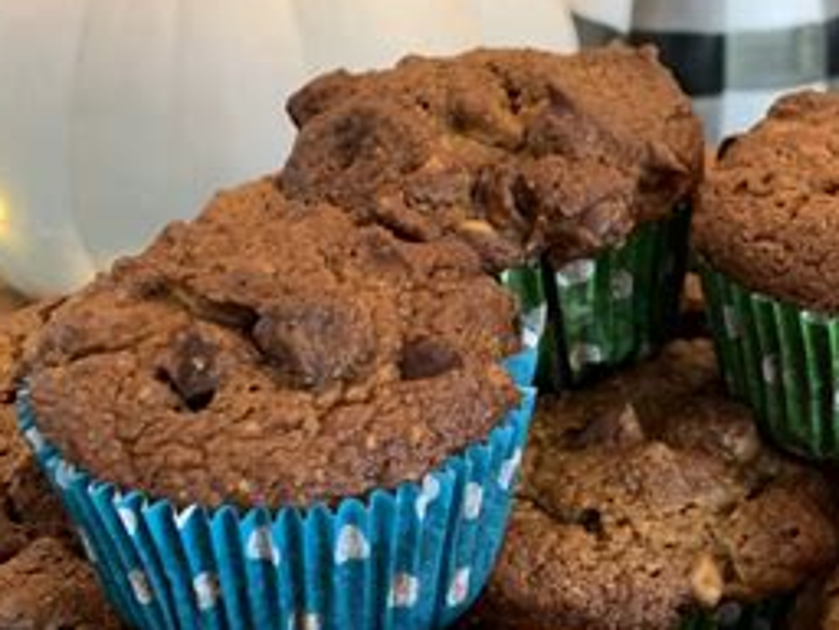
the depth at the blue polka dot muffin liner at (296, 562)?
around 445 mm
